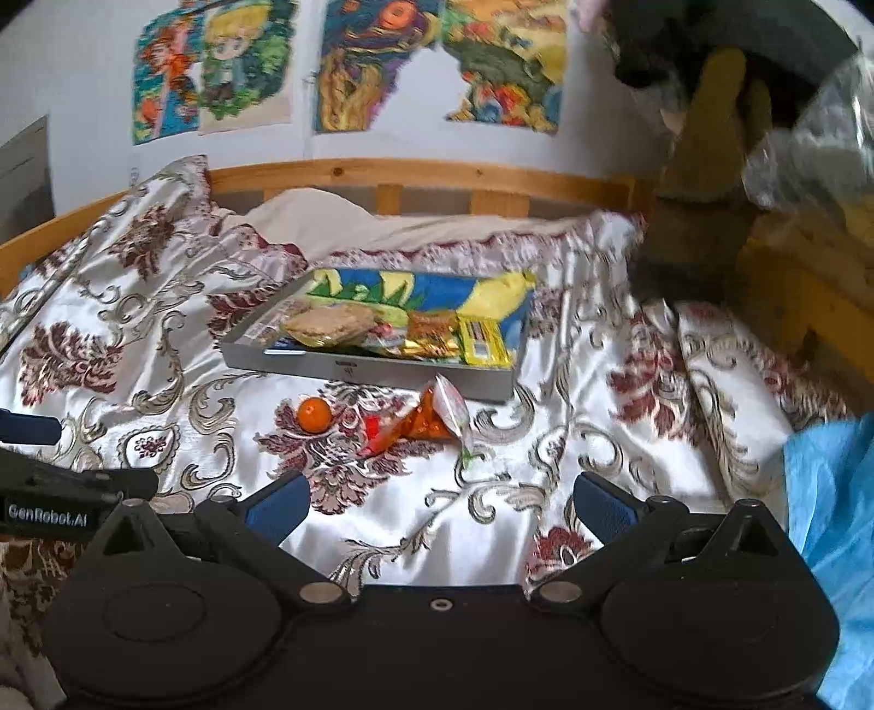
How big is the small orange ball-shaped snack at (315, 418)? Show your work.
Real size ≈ 3.6 cm
Opposite edges: (307, 398), (321, 433)
Size in the image = √((321 − 307)² + (433 − 398)²) = 38 px
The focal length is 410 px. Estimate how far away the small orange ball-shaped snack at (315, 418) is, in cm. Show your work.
Distance = focal length × real size / size in the image = 410 × 3.6 / 38 = 38.8 cm
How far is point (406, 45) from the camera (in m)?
0.639
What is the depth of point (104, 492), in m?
0.119
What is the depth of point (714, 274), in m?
0.414
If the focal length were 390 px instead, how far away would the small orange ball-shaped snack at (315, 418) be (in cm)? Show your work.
Distance = focal length × real size / size in the image = 390 × 3.6 / 38 = 36.9 cm
